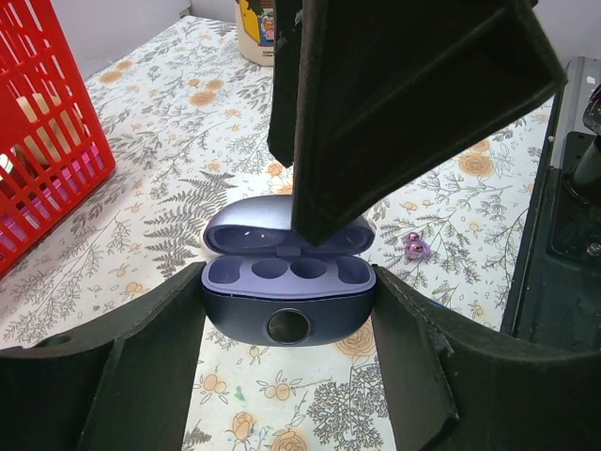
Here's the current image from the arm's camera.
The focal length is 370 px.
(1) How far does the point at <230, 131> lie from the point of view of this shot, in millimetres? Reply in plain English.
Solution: From the viewpoint of this photo, the point at <230, 131> is 515 mm away.
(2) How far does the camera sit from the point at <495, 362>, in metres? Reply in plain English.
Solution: The point at <495, 362> has a depth from the camera of 0.058 m.
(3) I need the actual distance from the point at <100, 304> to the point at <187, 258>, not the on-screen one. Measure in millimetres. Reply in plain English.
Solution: The straight-line distance between the point at <100, 304> and the point at <187, 258> is 94 mm.
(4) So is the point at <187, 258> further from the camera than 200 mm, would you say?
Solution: Yes.
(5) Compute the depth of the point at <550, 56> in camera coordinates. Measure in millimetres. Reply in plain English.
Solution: Seen from the camera, the point at <550, 56> lies at a depth of 80 mm.
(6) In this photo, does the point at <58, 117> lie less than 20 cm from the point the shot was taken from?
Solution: No.
